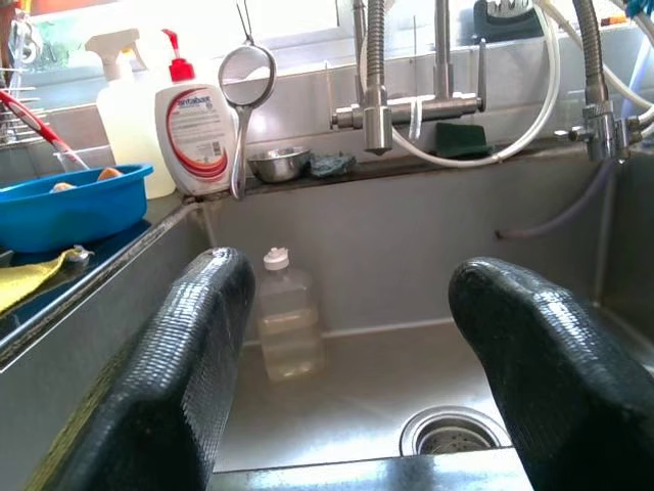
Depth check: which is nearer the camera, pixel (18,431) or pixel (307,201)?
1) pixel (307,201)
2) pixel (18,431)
2

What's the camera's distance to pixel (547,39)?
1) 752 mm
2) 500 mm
2

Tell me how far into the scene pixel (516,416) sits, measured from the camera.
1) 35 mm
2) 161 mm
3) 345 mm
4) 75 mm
4

